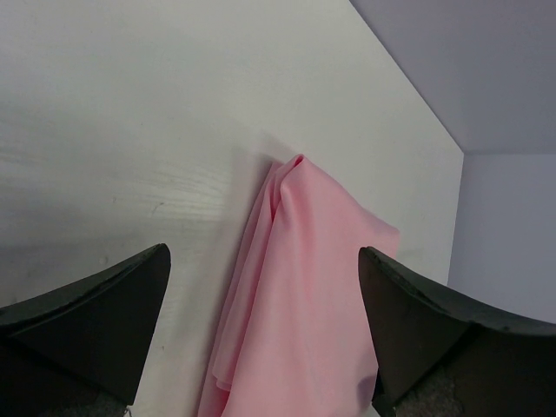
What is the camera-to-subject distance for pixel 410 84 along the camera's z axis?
1.492 feet

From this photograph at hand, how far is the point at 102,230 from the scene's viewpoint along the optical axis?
0.16 m

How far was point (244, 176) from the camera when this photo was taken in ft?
0.75

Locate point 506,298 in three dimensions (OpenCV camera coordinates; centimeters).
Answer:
(51.1, 19.1, 75.1)

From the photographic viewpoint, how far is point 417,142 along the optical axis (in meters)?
0.50

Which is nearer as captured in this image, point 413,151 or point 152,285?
point 152,285

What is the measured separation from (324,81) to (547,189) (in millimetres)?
692

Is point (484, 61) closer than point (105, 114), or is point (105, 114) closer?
point (105, 114)

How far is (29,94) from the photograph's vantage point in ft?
0.43

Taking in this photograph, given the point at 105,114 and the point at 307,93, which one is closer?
the point at 105,114

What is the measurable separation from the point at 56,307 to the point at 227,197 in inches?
5.73

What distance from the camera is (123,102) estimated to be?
0.16 metres

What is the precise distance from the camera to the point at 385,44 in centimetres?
37.6

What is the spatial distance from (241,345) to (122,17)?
18.7 cm

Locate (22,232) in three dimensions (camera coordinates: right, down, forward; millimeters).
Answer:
(-102, 8, 135)

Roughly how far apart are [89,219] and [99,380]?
8.6 centimetres

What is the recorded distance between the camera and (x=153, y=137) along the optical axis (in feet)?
0.57
